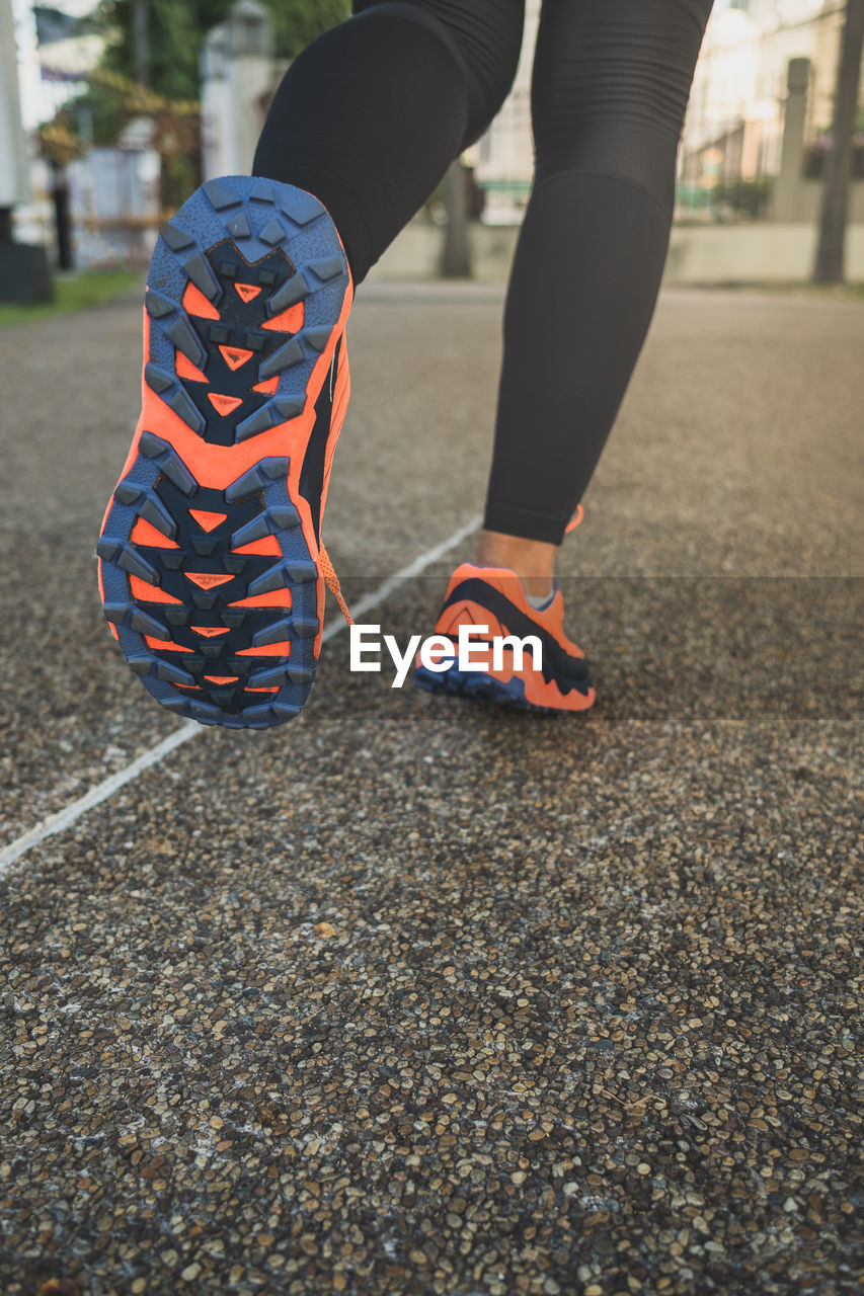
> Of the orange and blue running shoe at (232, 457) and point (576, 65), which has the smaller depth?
The orange and blue running shoe at (232, 457).
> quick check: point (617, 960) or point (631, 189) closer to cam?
Point (617, 960).
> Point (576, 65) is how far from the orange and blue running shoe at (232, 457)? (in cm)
About 31.9 cm.
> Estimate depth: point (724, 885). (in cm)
About 88.1 cm.
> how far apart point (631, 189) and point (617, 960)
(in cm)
About 43.2 cm.
